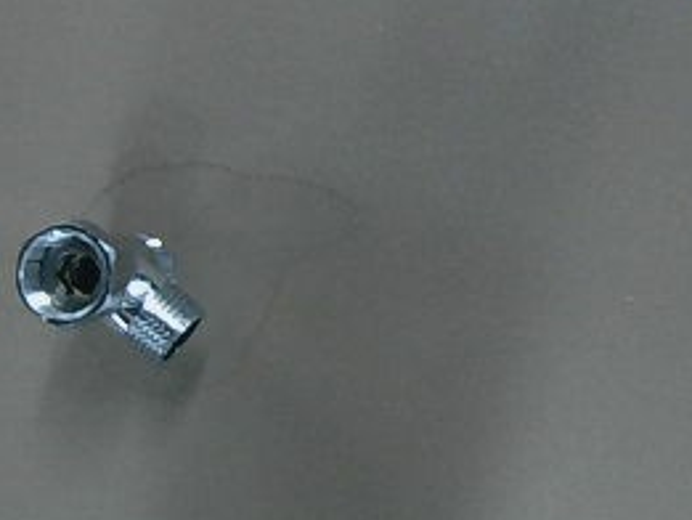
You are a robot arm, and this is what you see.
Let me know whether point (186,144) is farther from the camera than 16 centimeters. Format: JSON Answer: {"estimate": true}
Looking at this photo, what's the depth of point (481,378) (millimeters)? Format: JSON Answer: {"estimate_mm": 348}
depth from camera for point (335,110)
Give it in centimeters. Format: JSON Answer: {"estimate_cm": 35.3}
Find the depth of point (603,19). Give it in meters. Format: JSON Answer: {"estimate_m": 0.341}
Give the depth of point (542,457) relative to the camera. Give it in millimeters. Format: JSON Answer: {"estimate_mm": 346}
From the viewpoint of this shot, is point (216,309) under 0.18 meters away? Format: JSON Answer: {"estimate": false}
